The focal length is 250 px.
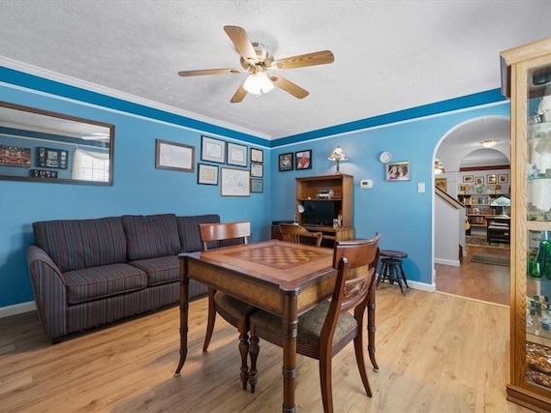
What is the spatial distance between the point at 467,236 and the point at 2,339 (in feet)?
32.6

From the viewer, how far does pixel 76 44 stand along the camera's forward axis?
203cm

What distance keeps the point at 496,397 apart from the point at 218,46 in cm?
304

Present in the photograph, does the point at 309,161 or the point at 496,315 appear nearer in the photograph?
the point at 496,315

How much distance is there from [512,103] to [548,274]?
1018 mm

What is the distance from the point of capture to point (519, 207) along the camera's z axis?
144 cm

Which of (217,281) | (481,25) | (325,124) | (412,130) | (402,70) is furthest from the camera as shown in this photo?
(325,124)

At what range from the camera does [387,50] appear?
210 centimetres

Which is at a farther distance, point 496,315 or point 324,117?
point 324,117

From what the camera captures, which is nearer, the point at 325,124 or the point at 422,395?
the point at 422,395

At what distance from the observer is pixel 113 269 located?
2.36 m

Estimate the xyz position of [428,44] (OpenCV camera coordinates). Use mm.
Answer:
(1218, -1297, 2015)

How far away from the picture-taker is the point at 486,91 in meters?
2.83

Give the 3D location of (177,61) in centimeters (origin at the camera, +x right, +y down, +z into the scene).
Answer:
(-89, -133, 227)

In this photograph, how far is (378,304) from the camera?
2804 mm

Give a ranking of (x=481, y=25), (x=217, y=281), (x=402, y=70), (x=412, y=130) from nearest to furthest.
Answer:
(x=217, y=281), (x=481, y=25), (x=402, y=70), (x=412, y=130)

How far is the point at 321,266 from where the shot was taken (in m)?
1.36

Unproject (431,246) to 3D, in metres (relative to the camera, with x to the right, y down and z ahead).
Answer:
(1.99, 0.51, 3.24)

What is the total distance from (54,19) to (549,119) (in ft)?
10.7

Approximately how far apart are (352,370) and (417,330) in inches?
35.6

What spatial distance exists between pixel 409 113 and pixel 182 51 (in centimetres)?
287

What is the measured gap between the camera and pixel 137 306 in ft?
7.61

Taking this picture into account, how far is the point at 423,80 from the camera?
2636mm
